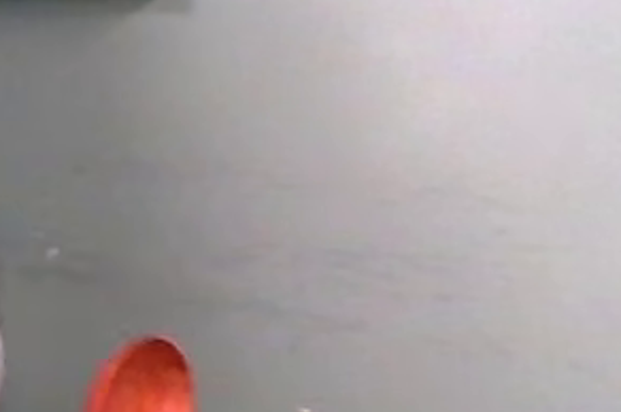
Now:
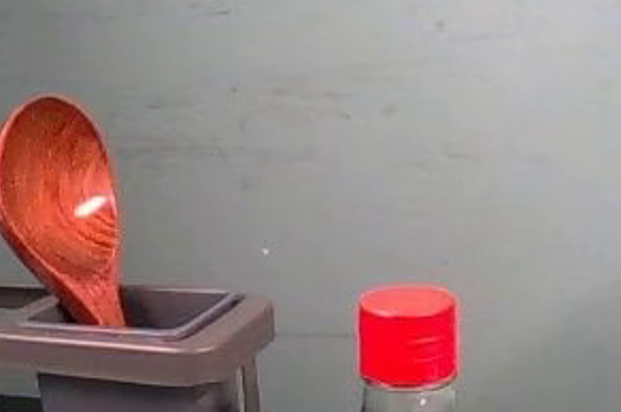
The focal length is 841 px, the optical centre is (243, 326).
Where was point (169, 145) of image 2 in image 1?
[226, 297]
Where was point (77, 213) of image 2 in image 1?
out of view
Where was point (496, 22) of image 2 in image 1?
[551, 235]
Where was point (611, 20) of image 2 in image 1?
out of view
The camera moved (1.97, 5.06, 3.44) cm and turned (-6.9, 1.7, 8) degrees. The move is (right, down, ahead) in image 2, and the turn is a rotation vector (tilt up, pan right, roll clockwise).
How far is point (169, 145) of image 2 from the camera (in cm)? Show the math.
In image 1: (226, 297)
Lens distortion: small
With the camera's turn undone = (226, 297) rotated by (6.9, -1.7, -8) degrees = (190, 199)
Disparity in y = 199 - 145 = 54 px
Pixels from centre = 199 - 326 = -127 px
Depth = (focal length * move down - pixels from centre * move ahead) / disparity = (841 * 5.06 - (-127) * 3.44) / 54 = (4255.46 - (-436.88)) / 54 = 4692.34 / 54 = 86.9 cm
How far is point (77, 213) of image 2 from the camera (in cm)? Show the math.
In image 1: out of view, so can't triangulate
Estimated depth ~ 30.3 cm
